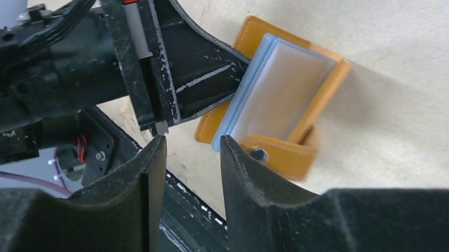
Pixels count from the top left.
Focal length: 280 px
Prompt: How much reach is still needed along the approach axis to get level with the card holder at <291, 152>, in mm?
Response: 13 millimeters

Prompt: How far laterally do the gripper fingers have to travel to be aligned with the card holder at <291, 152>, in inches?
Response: 2.5 inches right

